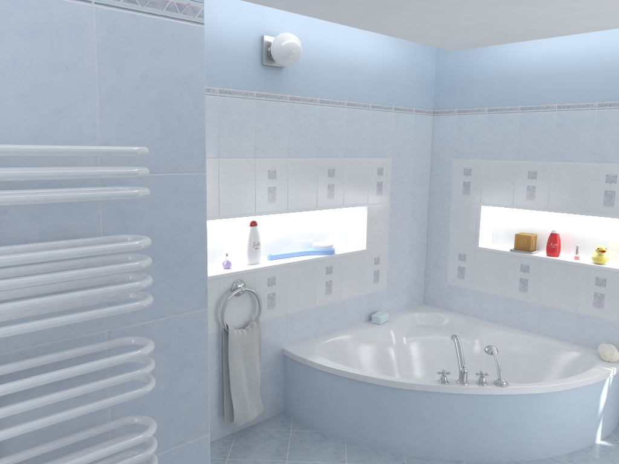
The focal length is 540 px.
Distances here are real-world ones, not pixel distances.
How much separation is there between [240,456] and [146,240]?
7.68 ft

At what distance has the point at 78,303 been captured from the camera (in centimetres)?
106

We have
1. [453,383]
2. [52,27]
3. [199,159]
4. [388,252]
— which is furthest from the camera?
[388,252]

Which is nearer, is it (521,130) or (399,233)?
(521,130)

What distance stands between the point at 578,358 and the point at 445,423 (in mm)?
1148

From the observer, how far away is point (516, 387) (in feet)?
9.67

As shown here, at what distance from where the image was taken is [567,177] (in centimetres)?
356

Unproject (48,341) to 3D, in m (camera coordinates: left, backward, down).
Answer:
(0.52, -1.07, 0.22)

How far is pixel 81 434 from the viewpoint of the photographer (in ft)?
3.60

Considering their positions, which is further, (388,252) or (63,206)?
(388,252)

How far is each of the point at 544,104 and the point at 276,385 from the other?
2592mm

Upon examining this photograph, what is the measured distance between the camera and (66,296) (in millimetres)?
950

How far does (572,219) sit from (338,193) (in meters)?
1.65

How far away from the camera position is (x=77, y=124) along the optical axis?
1.06m

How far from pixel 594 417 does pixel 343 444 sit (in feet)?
4.93

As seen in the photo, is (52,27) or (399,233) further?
(399,233)

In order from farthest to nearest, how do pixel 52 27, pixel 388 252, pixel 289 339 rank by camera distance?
pixel 388 252
pixel 289 339
pixel 52 27

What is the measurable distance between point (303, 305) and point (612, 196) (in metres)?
2.08

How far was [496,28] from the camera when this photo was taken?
117 inches

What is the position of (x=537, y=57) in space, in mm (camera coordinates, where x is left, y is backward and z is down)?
(-1546, -3631, -1185)

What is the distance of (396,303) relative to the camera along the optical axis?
4255 millimetres

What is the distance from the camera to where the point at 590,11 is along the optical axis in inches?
101

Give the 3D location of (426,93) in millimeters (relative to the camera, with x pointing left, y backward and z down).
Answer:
(-913, -4182, -1078)
